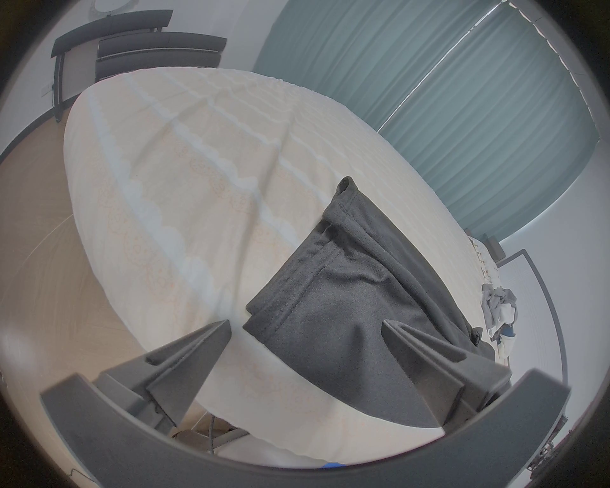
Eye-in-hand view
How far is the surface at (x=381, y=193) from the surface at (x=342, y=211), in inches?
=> 7.0
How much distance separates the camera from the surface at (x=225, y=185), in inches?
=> 4.9
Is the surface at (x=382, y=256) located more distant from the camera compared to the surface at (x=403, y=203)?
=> no
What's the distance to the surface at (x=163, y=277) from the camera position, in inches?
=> 2.9
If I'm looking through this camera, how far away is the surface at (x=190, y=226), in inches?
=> 3.7
